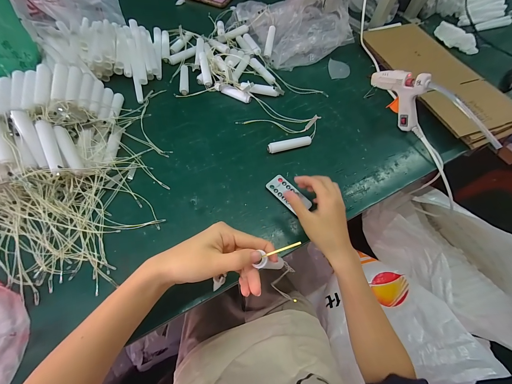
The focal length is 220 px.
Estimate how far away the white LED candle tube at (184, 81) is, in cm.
52.6
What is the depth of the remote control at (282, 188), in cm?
39.8
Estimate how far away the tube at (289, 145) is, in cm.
44.5
